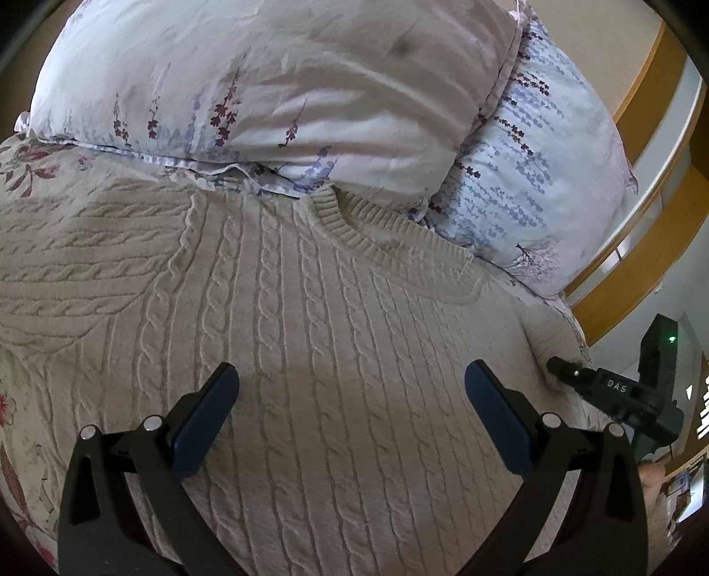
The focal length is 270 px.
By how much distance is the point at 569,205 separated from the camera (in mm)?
305

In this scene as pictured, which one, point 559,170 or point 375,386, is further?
point 559,170

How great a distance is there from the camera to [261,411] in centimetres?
10.9

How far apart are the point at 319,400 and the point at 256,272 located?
0.085 metres

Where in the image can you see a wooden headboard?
[638, 248]

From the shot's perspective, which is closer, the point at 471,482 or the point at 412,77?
the point at 471,482

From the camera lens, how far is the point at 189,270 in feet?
0.441

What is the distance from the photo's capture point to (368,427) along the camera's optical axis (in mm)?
128

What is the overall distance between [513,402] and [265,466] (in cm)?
9.9

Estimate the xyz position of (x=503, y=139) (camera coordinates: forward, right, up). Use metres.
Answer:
(0.269, 0.191, 0.192)

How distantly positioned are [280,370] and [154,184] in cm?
16.3

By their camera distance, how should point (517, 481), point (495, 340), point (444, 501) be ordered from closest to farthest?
point (444, 501)
point (517, 481)
point (495, 340)

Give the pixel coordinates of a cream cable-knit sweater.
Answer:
(337,337)

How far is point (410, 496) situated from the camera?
0.109 meters

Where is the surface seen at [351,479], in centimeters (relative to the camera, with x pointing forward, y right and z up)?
(10.4, -0.1, -8.7)

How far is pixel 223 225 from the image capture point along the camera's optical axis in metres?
0.169

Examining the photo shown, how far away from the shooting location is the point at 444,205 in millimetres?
319

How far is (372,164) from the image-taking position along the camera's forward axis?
222 mm

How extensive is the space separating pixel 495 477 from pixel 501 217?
1.015 ft
